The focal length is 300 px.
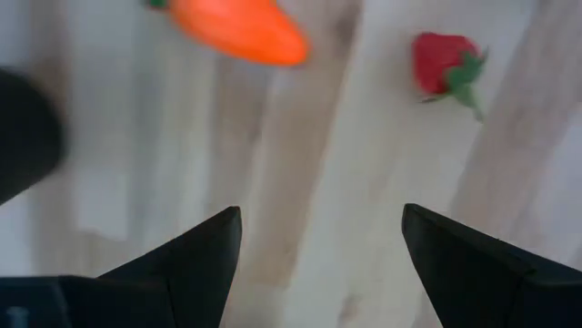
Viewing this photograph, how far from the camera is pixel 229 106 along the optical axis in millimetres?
189

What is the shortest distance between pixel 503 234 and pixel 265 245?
165 mm

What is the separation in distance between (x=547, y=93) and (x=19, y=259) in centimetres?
40.8

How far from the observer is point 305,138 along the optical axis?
0.19m

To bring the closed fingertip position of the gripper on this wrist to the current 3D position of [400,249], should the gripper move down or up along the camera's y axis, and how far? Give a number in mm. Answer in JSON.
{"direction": "down", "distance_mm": 39}

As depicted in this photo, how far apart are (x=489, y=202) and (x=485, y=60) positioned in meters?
0.09

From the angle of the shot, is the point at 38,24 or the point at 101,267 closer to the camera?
the point at 38,24

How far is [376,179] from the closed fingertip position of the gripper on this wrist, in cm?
9.6

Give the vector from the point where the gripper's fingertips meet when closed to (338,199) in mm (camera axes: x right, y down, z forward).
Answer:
(21, 3, 92)

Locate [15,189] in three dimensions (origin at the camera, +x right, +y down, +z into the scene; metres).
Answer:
(-0.174, 0.014, 0.181)

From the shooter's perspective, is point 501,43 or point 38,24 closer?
point 501,43

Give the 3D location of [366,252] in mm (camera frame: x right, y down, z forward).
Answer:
(53, 62, 213)

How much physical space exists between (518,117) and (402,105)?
68 mm

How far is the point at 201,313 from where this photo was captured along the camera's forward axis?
0.238ft

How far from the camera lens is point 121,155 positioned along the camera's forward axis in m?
0.21

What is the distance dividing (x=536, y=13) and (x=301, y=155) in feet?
0.49

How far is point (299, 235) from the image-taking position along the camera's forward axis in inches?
8.43

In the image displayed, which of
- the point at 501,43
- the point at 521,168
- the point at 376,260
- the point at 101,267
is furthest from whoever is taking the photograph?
the point at 101,267

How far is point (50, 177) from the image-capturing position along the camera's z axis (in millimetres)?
221

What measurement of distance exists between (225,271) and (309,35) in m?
0.14

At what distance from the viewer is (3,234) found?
24.4cm

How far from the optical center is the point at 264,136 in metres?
0.19

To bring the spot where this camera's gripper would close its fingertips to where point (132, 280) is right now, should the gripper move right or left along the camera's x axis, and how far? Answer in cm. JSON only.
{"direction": "left", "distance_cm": 4.1}

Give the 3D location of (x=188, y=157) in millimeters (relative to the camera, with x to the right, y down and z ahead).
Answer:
(-73, -7, 204)

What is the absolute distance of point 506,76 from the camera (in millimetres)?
167

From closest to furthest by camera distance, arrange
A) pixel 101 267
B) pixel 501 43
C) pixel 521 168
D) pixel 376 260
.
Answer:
pixel 501 43 < pixel 521 168 < pixel 376 260 < pixel 101 267
